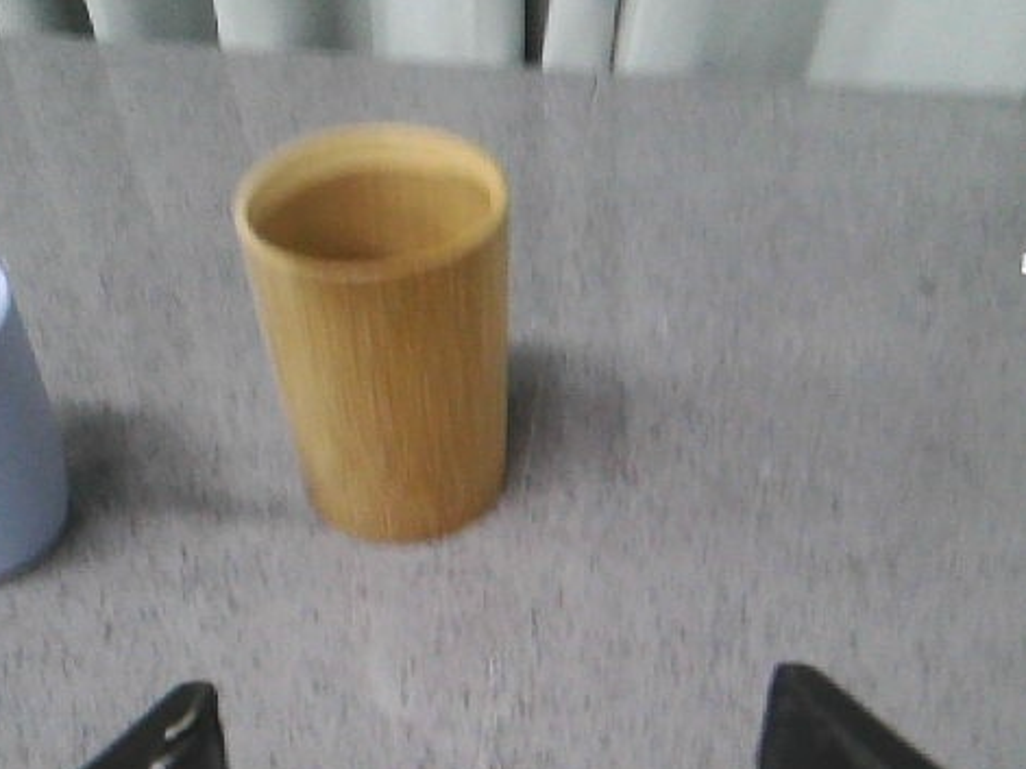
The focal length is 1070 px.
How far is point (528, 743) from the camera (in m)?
0.341
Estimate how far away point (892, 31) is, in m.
0.619
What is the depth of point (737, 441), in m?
0.429
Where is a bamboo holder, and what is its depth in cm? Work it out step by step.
Location: (373, 225)
Opposite edges: (370, 125), (370, 539)
Size in pixels = 539 - 125 = 414 px
True size ≈ 14.2 cm
Depth = focal length · true size / size in pixels = 1070 · 14.2 / 414 = 36.7 cm
